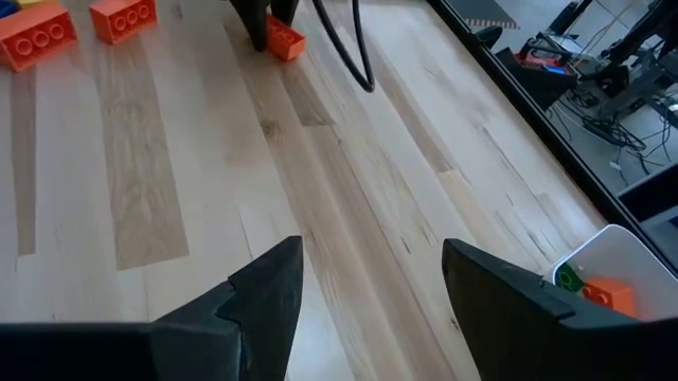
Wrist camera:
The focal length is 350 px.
**Question:** Which way should the gripper move sideways to bump into the orange block located at x=36, y=31, right or left, from the camera's view?
**Answer:** Left

**Question:** Would moving the gripper rightward in the image take it from the orange block located at x=36, y=31 toward the green block located at x=568, y=280?
**Answer:** Yes

**Question:** Which is safer from a crop that removes the top part of the photo, the orange block located at x=36, y=31 or the green block located at x=568, y=280?
**Answer:** The green block

